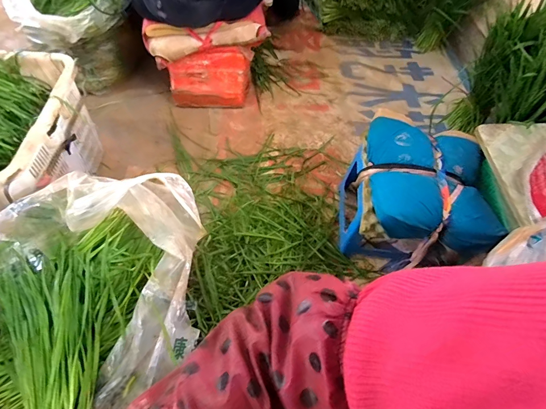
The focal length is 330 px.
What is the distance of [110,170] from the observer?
1.122 m

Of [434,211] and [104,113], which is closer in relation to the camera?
[434,211]

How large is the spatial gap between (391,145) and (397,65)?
31.14 inches

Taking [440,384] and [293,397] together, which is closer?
[440,384]

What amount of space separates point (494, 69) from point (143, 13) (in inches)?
43.53

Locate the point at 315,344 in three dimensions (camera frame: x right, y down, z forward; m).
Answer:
(0.027, 0.089, 0.209)

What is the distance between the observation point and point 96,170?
1.108 metres

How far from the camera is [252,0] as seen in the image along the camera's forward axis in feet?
3.510

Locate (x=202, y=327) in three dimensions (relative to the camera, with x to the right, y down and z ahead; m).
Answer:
(-0.170, 0.296, 0.796)

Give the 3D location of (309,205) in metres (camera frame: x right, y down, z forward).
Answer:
(0.117, 0.003, 1.055)

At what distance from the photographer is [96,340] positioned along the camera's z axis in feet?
1.800

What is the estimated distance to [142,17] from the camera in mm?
1084

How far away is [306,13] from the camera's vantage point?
159.2 cm

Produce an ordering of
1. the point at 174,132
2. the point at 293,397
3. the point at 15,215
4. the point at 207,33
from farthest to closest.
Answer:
the point at 174,132, the point at 207,33, the point at 15,215, the point at 293,397

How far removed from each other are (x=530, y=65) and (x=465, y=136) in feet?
0.765

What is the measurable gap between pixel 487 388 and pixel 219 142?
3.763 ft

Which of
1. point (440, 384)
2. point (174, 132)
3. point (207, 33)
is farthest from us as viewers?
point (174, 132)

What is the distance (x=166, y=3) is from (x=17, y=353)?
95.7cm

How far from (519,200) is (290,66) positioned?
1012 millimetres

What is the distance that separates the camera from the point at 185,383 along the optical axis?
0.695ft

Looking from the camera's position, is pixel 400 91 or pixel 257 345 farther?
pixel 400 91

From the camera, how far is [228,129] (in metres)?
1.245

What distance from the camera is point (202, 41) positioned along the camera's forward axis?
1089 millimetres
